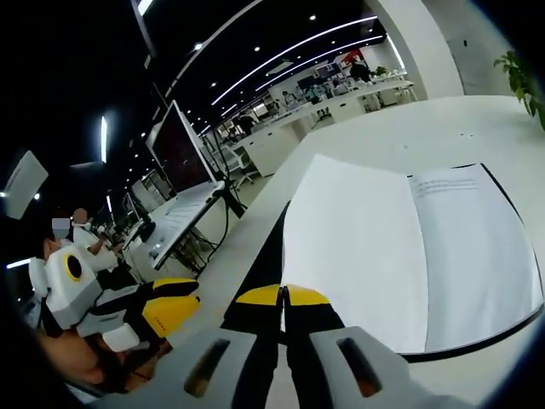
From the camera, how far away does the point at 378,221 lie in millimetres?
234

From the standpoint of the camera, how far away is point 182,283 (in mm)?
141

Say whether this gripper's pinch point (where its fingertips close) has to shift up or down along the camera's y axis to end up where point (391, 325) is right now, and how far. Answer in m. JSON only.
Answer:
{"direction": "down", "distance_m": 0.057}

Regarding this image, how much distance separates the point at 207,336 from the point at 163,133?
1.799ft

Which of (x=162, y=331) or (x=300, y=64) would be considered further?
(x=300, y=64)

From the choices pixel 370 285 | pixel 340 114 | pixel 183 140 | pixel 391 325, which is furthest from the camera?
pixel 340 114

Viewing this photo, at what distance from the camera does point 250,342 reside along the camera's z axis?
51 millimetres

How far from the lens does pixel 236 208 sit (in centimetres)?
63.1

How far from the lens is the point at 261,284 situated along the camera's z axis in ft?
0.930

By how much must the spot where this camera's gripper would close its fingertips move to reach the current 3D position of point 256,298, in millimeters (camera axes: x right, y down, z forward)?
(-16, -13, -38)

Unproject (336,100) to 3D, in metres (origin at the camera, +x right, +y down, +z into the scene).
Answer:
(0.823, -1.561, 2.163)

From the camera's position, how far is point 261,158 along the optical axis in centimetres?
277.4

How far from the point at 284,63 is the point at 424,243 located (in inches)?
265.17

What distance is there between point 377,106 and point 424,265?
4770 mm

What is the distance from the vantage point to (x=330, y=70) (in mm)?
3669

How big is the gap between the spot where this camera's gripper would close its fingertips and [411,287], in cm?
14.4

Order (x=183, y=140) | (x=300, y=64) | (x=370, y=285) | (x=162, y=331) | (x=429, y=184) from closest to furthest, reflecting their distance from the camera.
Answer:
(x=162, y=331), (x=370, y=285), (x=429, y=184), (x=183, y=140), (x=300, y=64)

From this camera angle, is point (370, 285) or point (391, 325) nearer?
point (391, 325)

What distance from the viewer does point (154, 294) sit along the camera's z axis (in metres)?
0.124

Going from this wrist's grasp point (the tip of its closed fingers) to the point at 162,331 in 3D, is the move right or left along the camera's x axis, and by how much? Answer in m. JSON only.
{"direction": "left", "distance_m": 0.094}

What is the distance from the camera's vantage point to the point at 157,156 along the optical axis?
1.790 feet

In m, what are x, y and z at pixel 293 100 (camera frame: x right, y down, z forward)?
(0.428, -3.376, 4.877)

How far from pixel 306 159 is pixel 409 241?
20.78 inches

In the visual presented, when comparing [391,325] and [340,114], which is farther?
[340,114]

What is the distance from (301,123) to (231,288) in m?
3.259

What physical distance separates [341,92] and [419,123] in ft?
12.006

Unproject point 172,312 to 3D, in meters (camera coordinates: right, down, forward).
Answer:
(-0.082, 0.080, 0.103)
